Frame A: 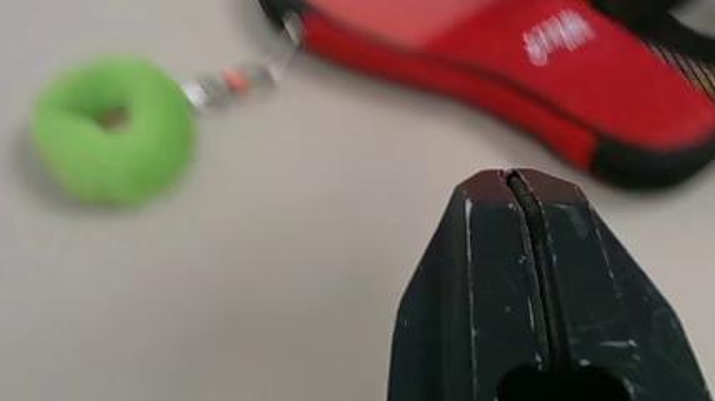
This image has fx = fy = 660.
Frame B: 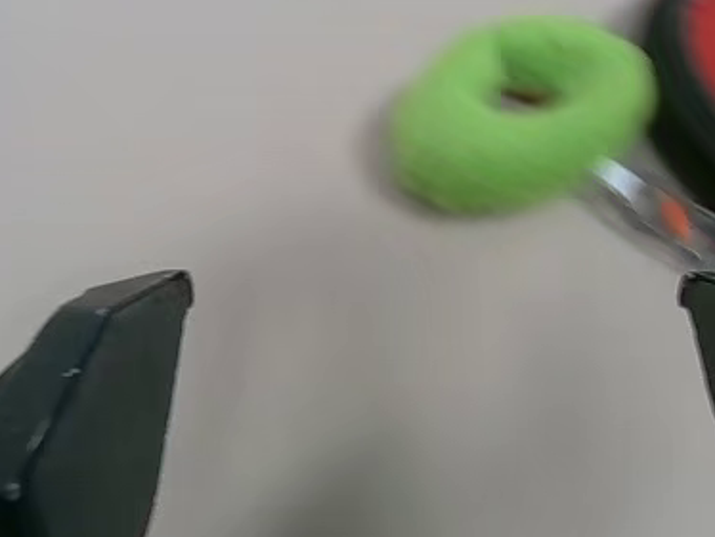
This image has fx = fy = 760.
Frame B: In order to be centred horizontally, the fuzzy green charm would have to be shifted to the left.
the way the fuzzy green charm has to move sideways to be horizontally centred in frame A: right.
